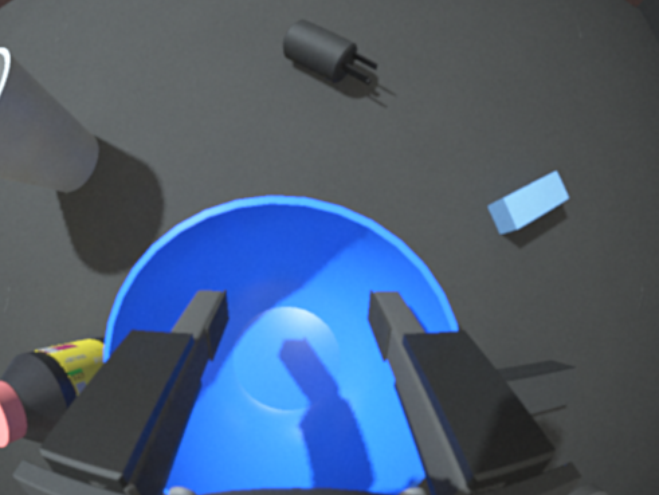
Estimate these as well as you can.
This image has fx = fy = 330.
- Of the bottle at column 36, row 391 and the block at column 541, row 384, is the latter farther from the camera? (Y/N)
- Y
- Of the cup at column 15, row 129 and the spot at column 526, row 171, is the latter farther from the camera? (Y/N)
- Y
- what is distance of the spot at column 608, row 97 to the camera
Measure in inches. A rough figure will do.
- Seen from the camera, the spot at column 608, row 97 lies at a depth of 9 inches.
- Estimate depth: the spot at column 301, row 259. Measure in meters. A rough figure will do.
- The spot at column 301, row 259 appears at a camera distance of 0.17 meters.
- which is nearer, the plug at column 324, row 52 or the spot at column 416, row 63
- Between the plug at column 324, row 52 and the spot at column 416, row 63, the one closer to the camera is the plug at column 324, row 52.
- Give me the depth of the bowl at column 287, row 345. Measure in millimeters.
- From the lens, the bowl at column 287, row 345 is about 186 millimeters away.
